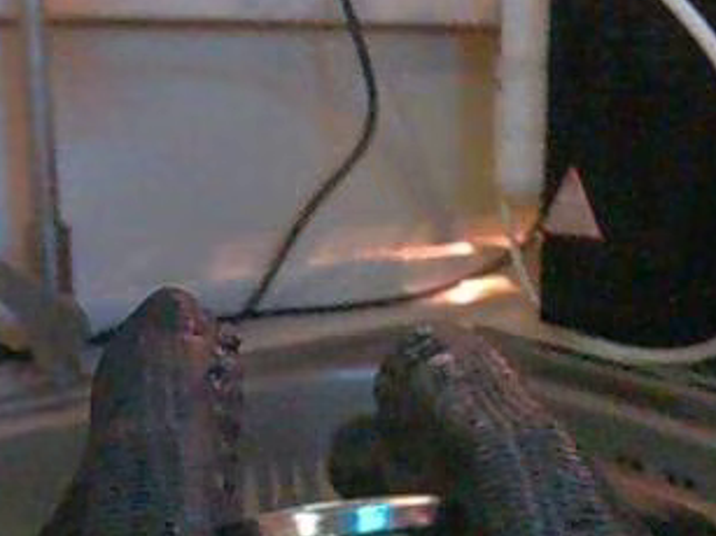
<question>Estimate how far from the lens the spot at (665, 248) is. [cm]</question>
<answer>about 55.2cm</answer>
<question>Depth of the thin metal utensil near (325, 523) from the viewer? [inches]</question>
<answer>about 2.8in</answer>
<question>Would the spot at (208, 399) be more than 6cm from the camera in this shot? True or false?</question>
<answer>true</answer>
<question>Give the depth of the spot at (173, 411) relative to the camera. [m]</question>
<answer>about 0.079m</answer>
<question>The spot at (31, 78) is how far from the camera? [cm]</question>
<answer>about 47.8cm</answer>
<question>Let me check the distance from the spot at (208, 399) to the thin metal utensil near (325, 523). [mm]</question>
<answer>about 18mm</answer>
